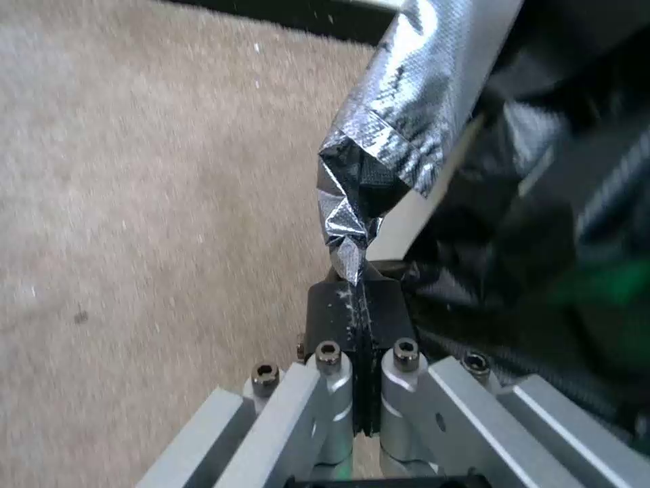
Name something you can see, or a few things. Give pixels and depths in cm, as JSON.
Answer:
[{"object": "trash bag", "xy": [400, 129], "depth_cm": 13.0}]

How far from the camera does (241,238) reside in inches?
14.94

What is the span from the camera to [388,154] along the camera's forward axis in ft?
0.431

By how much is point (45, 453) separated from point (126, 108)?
30.4cm

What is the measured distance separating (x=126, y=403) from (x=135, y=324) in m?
0.057

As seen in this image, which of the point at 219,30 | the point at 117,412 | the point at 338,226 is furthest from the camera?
the point at 219,30

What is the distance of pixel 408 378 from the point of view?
0.100m

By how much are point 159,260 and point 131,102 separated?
0.607 feet

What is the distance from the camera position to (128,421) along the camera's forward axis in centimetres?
29.7

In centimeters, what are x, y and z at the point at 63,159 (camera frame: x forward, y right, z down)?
(38.5, -30.8, -7.9)

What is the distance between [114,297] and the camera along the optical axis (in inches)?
13.20

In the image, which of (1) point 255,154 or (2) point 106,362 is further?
(1) point 255,154

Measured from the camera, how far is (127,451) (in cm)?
28.9

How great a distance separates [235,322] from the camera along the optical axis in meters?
0.343

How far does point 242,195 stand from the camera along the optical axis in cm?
40.0

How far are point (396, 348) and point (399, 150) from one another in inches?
2.34

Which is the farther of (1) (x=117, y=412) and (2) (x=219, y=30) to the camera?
(2) (x=219, y=30)

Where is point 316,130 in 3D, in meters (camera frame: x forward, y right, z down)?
(0.455, -0.011, -0.122)
